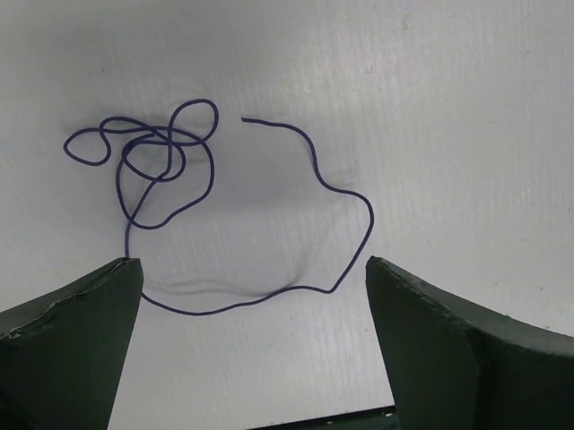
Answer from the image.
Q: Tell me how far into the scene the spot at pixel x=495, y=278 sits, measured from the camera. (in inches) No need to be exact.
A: 9 in
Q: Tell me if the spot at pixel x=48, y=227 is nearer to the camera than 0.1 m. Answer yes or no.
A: No
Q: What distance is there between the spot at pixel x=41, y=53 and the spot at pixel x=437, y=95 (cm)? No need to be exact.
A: 19 cm
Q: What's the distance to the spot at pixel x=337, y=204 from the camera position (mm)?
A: 205 mm
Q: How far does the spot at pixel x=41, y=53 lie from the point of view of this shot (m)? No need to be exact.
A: 0.17 m
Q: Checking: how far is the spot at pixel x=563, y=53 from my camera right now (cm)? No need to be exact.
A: 19 cm
